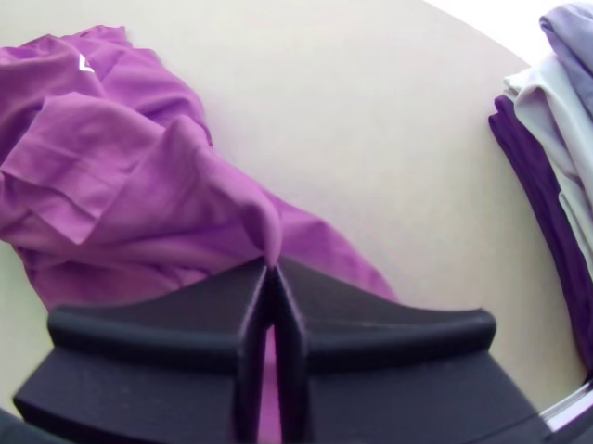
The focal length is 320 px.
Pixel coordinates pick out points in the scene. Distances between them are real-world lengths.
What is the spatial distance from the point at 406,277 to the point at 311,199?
85 mm

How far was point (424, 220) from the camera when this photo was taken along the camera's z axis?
21.9 cm

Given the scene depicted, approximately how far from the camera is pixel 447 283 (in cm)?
20.9

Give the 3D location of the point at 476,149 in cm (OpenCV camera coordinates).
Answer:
(15.6, -5.7, 23.8)

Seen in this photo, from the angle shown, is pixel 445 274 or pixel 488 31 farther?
pixel 488 31

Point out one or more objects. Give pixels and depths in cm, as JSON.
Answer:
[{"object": "worktop", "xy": [347, 107], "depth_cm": 23.7}]

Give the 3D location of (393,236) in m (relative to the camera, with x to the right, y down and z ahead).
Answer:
(0.068, 0.011, 0.215)

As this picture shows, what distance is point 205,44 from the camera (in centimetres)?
24.3

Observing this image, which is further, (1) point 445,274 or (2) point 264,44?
(2) point 264,44

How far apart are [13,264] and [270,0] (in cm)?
34.6

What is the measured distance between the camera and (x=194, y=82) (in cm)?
23.3

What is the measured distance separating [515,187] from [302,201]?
0.191m

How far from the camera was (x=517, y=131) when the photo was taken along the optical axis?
21.5 cm

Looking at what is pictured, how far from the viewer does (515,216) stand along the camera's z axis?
0.226 meters

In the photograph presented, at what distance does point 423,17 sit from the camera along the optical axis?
10.89 inches

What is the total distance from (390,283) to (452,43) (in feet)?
0.844

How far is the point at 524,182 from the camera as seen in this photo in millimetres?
228

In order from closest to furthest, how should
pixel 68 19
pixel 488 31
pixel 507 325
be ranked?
pixel 507 325 < pixel 68 19 < pixel 488 31
